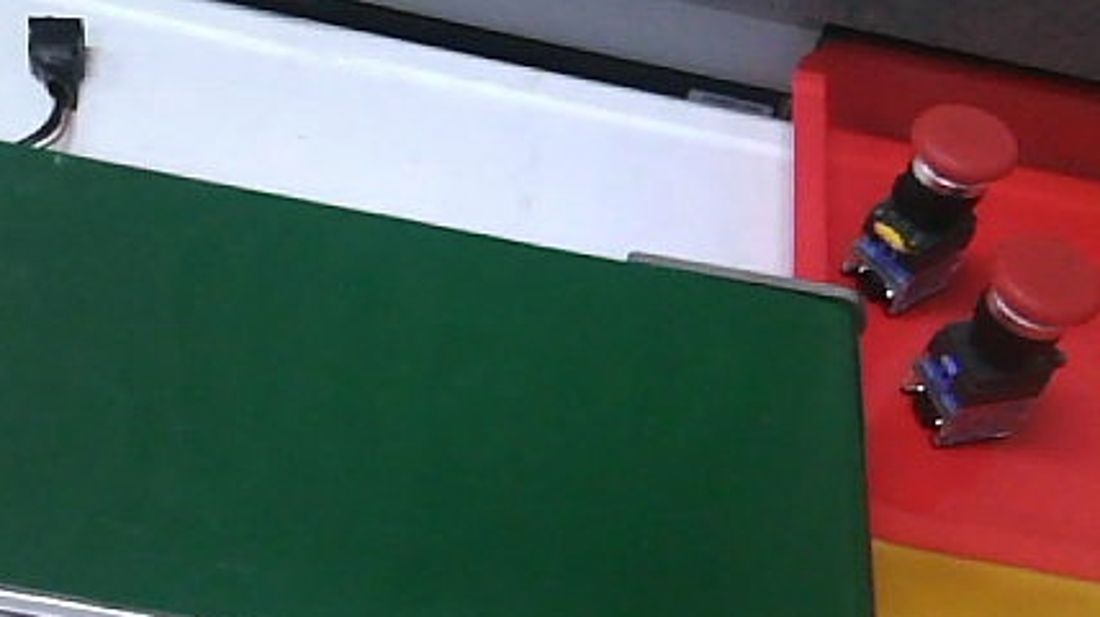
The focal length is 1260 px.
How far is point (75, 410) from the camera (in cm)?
34.0
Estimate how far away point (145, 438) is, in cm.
33.8
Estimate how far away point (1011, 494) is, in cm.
45.2
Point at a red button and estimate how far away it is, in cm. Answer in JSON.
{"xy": [962, 140], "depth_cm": 44.5}
